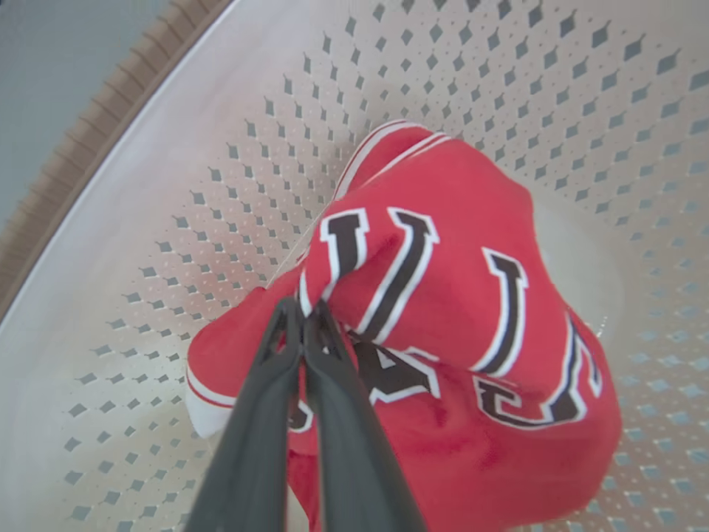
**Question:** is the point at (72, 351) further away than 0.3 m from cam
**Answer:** No.

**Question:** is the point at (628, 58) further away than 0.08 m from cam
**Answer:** Yes.

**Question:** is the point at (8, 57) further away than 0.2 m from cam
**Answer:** Yes.

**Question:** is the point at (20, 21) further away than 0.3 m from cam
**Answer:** Yes.

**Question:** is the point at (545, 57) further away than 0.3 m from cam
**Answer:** No.

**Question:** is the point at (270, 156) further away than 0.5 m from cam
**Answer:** No.

